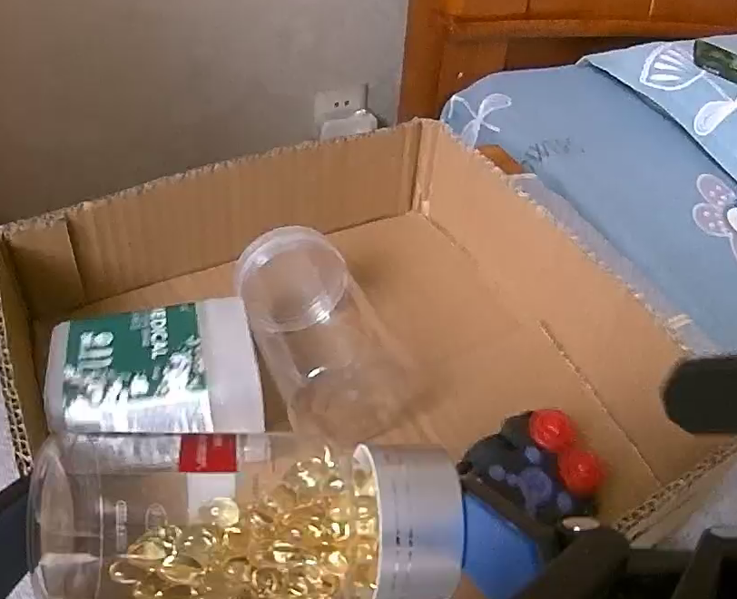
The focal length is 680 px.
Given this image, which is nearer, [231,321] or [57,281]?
[231,321]

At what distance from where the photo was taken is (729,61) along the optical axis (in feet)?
2.47

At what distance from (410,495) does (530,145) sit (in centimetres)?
64.1

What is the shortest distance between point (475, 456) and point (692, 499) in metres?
0.09

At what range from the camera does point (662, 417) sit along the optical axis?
27.7 cm

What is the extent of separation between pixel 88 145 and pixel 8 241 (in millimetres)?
616

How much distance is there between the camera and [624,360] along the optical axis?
292 millimetres

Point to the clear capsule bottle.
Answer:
(232,534)

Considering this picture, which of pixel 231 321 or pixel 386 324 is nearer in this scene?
pixel 231 321

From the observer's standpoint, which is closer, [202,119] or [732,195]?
[732,195]

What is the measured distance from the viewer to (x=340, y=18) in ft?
2.93

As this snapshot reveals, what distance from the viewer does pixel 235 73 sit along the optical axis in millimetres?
877

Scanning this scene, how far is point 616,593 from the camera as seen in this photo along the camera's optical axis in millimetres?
85

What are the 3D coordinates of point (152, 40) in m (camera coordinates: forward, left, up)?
(0.786, 0.263, 0.334)

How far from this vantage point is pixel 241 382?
25.2 centimetres

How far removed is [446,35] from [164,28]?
350mm

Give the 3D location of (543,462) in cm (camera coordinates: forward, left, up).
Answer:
(25.5, -7.0, -6.2)

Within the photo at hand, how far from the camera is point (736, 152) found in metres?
0.70
